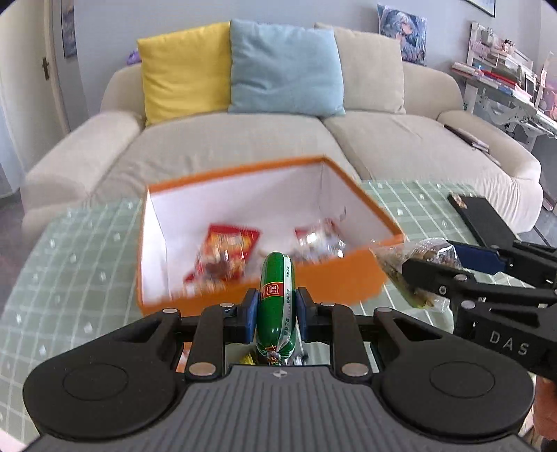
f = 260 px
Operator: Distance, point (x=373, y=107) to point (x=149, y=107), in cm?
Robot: ~92.4 centimetres
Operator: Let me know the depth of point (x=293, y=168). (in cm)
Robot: ~40.8 centimetres
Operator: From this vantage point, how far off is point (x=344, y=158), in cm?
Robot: ~68.0 centimetres
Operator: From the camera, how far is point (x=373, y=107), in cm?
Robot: ~96.3 centimetres
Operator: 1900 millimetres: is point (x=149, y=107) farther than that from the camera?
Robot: Nope
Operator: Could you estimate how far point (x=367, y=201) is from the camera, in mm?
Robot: ~332 millimetres
